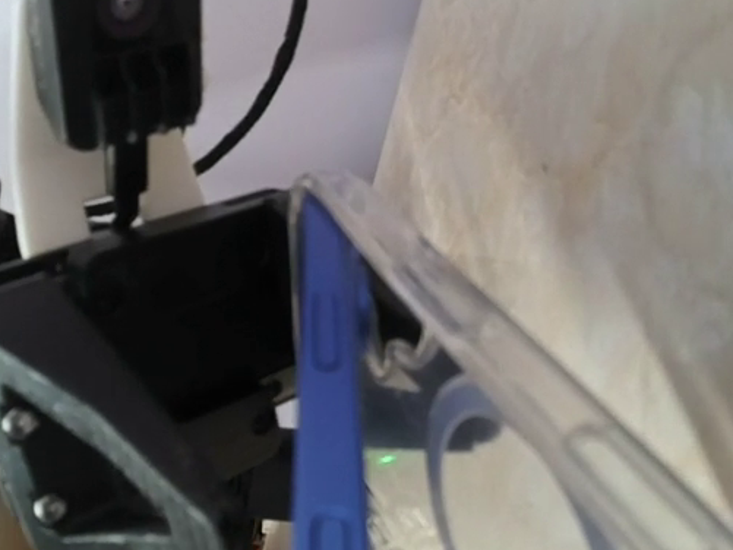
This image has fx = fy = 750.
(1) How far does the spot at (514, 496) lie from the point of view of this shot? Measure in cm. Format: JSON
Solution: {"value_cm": 23.4}
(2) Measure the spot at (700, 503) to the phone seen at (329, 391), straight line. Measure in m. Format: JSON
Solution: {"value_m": 0.098}
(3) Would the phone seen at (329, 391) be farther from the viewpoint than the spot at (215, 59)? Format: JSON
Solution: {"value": false}
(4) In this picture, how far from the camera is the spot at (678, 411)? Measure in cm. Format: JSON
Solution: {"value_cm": 15.9}
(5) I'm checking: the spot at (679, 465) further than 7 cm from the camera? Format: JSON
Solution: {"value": true}
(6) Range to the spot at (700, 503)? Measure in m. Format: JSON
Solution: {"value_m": 0.145}
